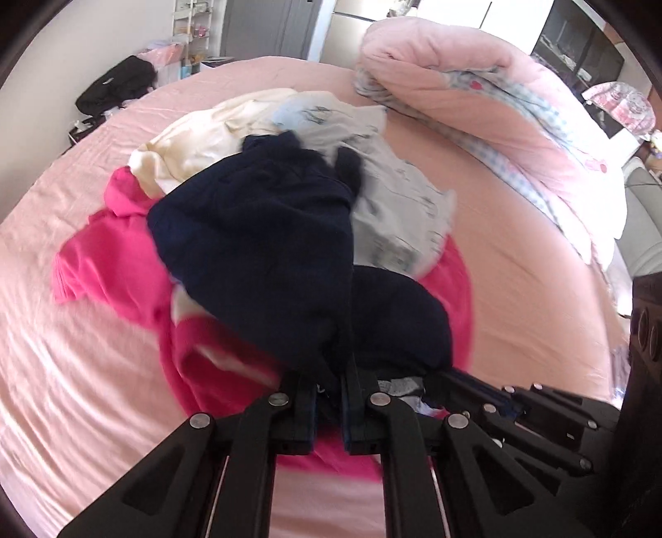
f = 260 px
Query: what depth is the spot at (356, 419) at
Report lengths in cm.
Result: 7.2 cm
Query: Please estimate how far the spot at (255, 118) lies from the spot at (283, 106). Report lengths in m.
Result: 0.038 m
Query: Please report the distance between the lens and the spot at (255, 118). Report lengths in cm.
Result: 23.3 cm
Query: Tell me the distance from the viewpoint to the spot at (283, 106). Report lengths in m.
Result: 0.243 m
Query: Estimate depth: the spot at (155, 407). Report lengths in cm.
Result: 12.1 cm
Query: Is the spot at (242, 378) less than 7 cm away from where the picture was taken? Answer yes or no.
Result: No
